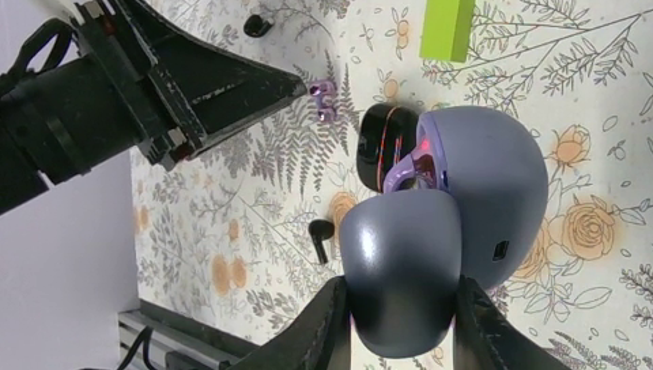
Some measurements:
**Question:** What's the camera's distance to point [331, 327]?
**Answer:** 10.7 cm

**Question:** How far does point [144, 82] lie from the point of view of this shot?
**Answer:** 34.4 cm

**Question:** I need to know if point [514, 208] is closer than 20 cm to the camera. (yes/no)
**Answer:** yes

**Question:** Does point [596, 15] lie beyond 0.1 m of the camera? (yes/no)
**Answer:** yes

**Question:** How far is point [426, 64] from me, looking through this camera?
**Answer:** 33.8 cm

